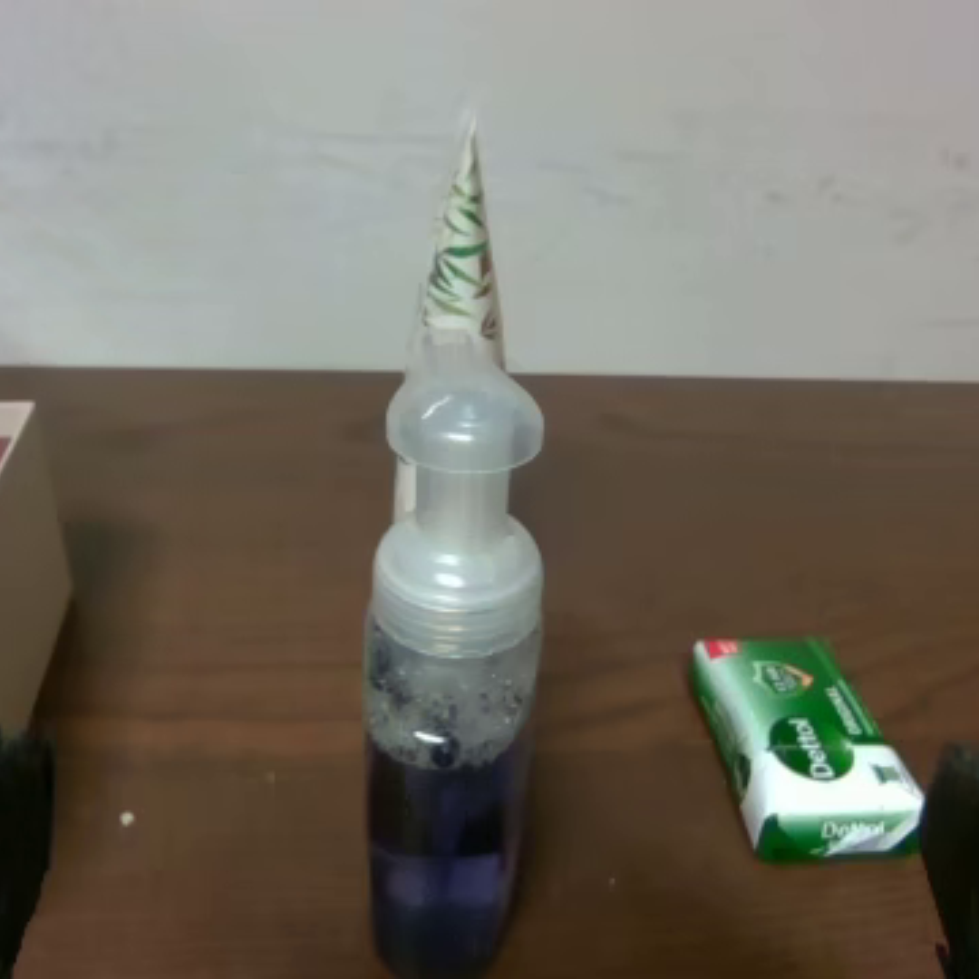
Q: Which side would I find the green soap pack on relative to my fingers, left or right?
A: right
Q: How far is it, along the gripper's heading, from the fingertips to the green soap pack (millimetres)? Leave out the unit.
A: 144
